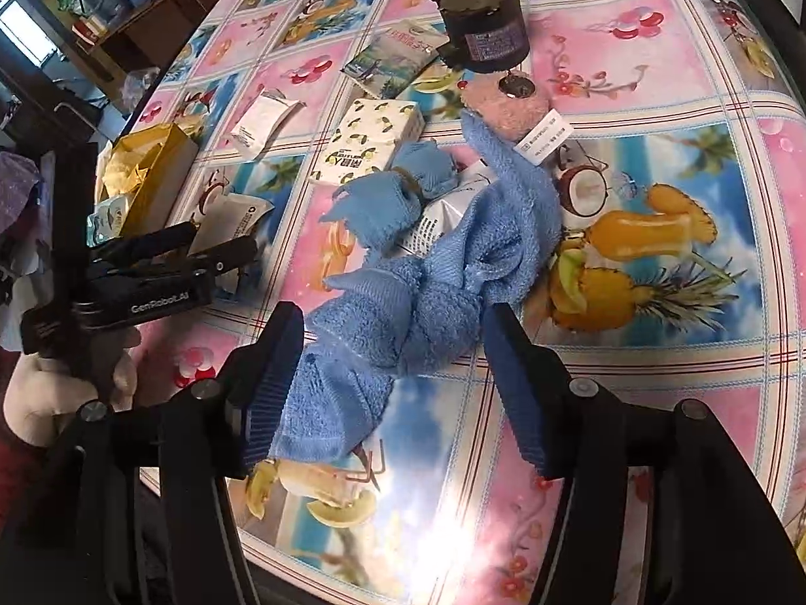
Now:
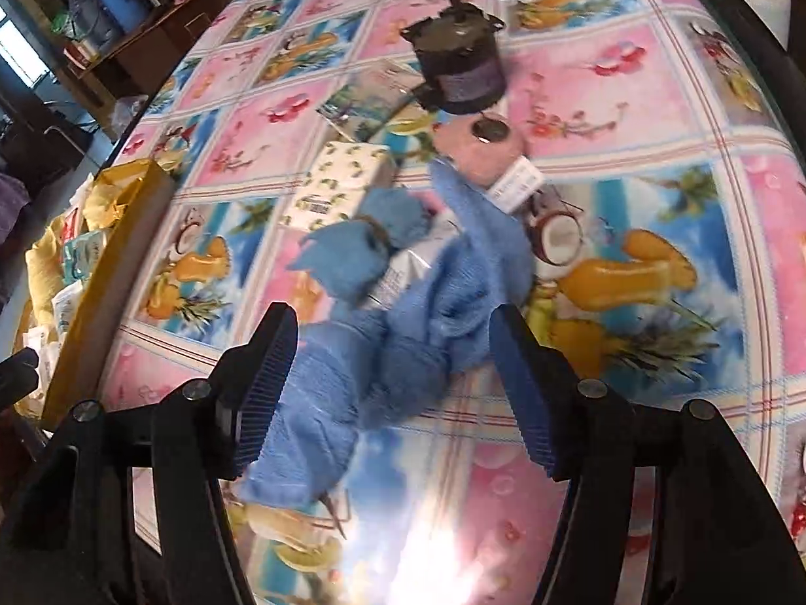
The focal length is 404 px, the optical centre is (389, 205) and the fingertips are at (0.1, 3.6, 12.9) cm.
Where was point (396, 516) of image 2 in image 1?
[429, 467]
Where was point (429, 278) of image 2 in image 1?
[463, 226]
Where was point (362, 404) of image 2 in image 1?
[402, 347]
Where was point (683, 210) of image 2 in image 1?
[702, 168]
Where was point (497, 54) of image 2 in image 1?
[521, 15]
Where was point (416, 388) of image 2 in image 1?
[453, 332]
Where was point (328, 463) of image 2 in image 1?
[363, 414]
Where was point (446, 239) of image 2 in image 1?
[478, 189]
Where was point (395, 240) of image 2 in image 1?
[427, 191]
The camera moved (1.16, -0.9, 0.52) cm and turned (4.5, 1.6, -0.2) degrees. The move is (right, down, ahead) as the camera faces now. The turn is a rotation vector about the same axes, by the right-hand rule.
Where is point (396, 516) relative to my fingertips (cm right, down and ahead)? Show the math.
Match in image 1: (429, 467)
Lens distortion: too large to triangulate
Estimated depth ≈ 14.9 cm
Right of the camera ≈ 0.3 cm
Down from the camera ≈ 14.7 cm
From the fingertips = (right, down, depth) - fingertips = (0.3, 14.7, 14.9) - (0.1, 3.6, 12.9) = (0.2, 11.1, 2.0) cm
Between the fingers? no
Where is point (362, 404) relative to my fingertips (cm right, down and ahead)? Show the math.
Match in image 1: (402, 347)
Lens distortion: too large to triangulate
Estimated depth ≈ 15.3 cm
Right of the camera ≈ -1.1 cm
Down from the camera ≈ 8.3 cm
From the fingertips = (right, down, depth) - fingertips = (-1.1, 8.3, 15.3) - (0.1, 3.6, 12.9) = (-1.2, 4.7, 2.4) cm
Between the fingers? no
